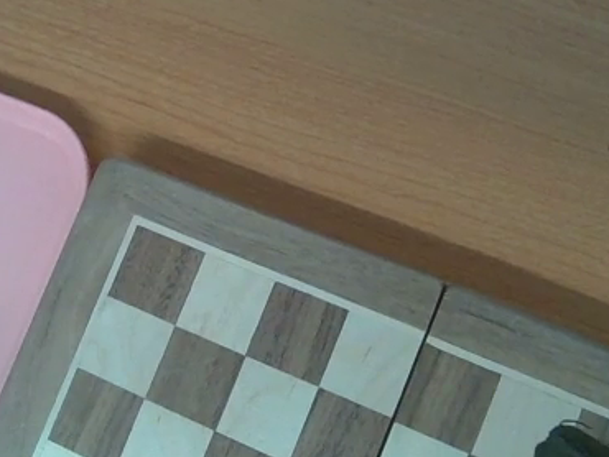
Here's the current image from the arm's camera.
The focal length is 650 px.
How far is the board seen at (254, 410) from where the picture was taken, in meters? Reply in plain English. The board seen at (254, 410) lies at roughly 0.243 m from the camera.
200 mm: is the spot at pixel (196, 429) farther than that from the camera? yes
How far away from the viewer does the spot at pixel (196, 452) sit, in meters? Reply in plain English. Relative to the camera, the spot at pixel (196, 452) sits at a depth of 0.241 m.
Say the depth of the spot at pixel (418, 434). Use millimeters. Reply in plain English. Measured from the camera, the spot at pixel (418, 434) is 242 mm away.
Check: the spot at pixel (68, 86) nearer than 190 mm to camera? no
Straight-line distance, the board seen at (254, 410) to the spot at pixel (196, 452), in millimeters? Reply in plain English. The straight-line distance between the board seen at (254, 410) and the spot at pixel (196, 452) is 27 mm.
